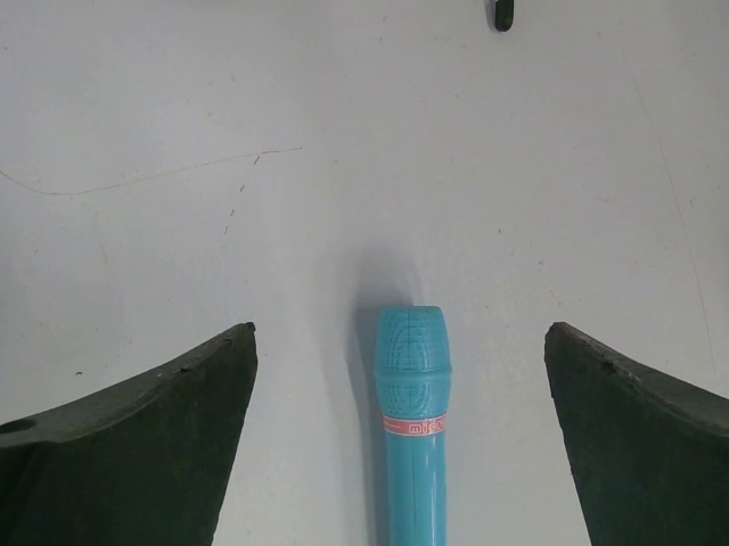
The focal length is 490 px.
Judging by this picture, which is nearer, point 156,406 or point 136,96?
point 156,406

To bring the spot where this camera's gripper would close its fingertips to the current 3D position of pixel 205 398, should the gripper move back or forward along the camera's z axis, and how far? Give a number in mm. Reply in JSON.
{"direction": "back", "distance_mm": 34}

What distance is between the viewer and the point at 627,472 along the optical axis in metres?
0.09

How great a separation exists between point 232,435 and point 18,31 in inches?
10.76

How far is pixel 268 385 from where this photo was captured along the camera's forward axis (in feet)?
0.95

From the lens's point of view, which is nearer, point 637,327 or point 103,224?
point 103,224

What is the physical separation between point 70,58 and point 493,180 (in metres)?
0.26

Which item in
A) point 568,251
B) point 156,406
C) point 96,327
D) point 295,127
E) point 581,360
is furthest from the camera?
point 568,251

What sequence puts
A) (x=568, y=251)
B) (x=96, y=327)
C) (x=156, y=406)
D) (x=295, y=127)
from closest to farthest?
(x=156, y=406), (x=96, y=327), (x=295, y=127), (x=568, y=251)

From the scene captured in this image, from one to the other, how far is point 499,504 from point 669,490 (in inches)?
10.48

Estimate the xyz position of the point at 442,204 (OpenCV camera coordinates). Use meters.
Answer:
(0.052, -0.045, 0.320)

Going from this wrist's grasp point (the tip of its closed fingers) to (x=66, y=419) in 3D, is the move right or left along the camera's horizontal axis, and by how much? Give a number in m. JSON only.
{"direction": "left", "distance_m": 0.059}

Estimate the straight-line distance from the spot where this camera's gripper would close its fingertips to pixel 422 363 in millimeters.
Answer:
121

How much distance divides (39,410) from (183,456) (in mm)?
213

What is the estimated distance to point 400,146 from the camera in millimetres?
317

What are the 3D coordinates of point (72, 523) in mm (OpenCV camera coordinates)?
(-40, 35, 71)

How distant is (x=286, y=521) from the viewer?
0.940 ft

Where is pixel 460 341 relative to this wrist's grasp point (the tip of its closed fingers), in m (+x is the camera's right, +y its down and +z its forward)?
(0.052, 0.026, 0.167)

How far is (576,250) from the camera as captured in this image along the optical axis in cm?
33.7

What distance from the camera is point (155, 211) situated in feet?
0.94

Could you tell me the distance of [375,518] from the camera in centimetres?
29.7

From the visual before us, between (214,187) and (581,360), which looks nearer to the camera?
(581,360)

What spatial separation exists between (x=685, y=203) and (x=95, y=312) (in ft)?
1.34

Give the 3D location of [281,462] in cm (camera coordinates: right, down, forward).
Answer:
(-4.7, 11.0, 28.9)

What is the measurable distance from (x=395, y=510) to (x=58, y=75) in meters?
0.31

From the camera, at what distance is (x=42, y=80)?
0.917ft

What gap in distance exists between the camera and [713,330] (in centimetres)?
35.7
